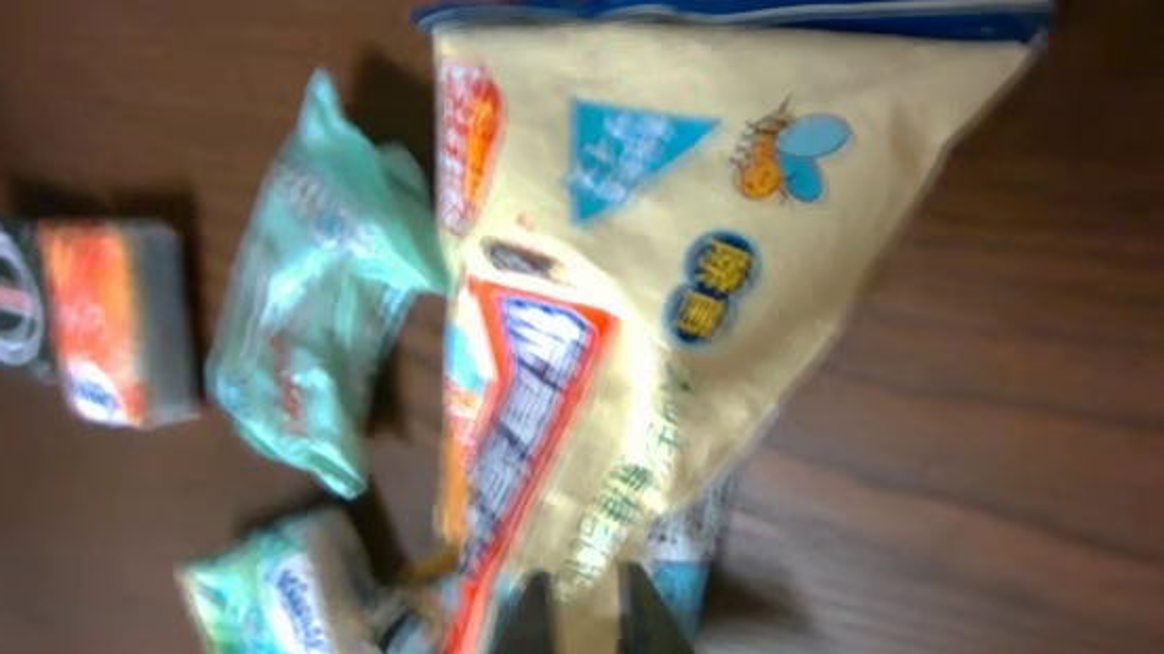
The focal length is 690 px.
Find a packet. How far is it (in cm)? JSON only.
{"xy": [339, 253], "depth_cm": 18.4}
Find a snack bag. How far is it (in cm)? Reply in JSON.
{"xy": [687, 167], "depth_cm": 12.0}
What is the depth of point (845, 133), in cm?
11.1
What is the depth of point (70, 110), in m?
0.279
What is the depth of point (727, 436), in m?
0.132
